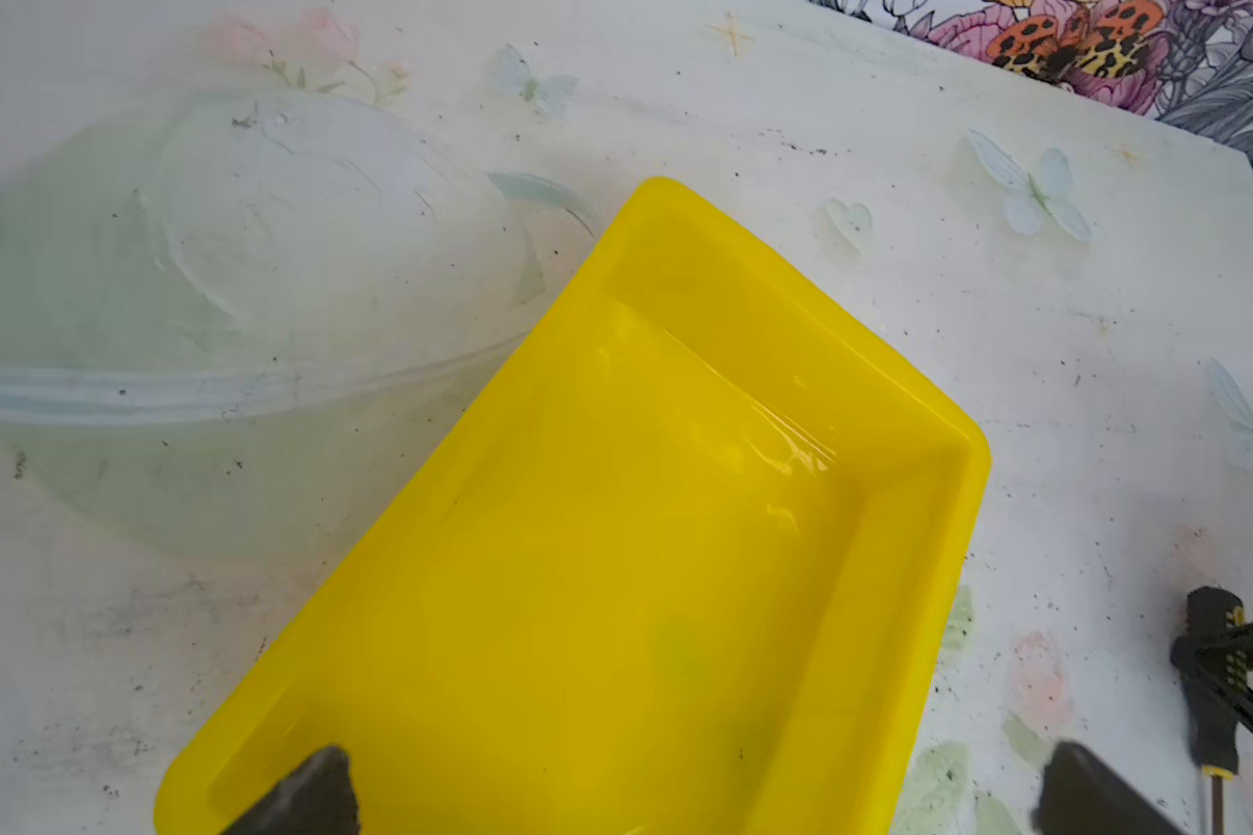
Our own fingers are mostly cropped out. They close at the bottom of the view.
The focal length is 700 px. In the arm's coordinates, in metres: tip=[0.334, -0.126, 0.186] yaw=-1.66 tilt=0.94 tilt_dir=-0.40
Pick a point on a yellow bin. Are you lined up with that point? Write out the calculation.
Yellow bin: pixel (613, 655)
Where the gripper would land if it went straight down: (514, 750)
Offset right in the picture: about 0.033 m
Offset up in the picture: about 0.031 m
Picture right, in the arm's axes = (cos(yaw), sin(yaw)) = (cos(-1.66), sin(-1.66)) = (-0.089, -0.996)
Picture up, in the arm's axes = (-sin(yaw), cos(yaw)) = (0.996, -0.089)
Move = offset right * picture right + offset up * picture up = 0.033 * (-0.089, -0.996) + 0.031 * (0.996, -0.089) = (0.028, -0.036) m
New position = tip + move = (0.334, -0.126) + (0.028, -0.036) = (0.362, -0.162) m
Distance to move = sqrt(0.028^2 + (-0.036)^2) = 0.046 m
Lined up (within 0.02 m)? 0.046 >= 0.02, so no
